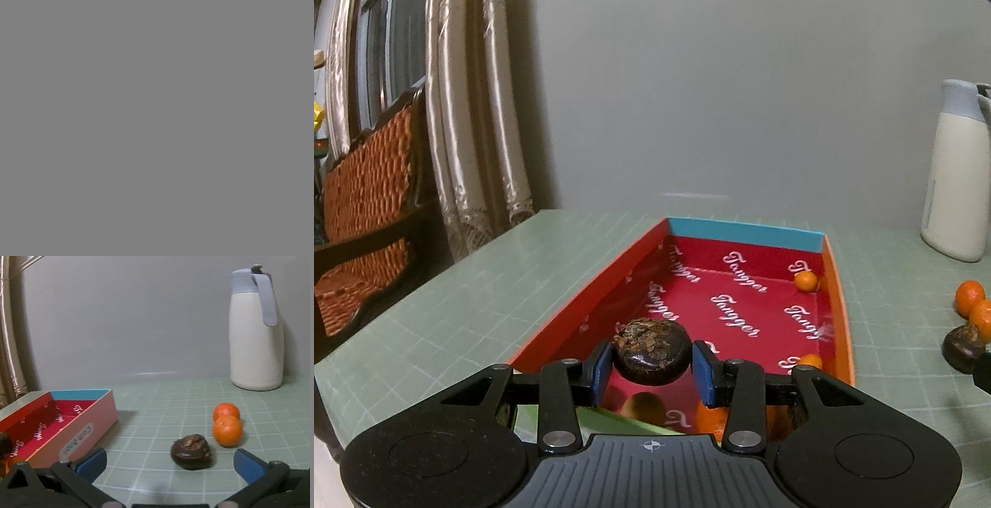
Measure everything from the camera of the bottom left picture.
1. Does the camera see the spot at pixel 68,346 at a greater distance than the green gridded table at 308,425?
Yes
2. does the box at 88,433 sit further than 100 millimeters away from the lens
Yes
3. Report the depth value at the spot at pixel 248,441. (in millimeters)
241 millimeters
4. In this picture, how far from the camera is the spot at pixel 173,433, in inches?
11.5 inches
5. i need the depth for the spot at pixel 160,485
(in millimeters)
193 millimeters
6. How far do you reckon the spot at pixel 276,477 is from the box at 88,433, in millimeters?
258 millimeters
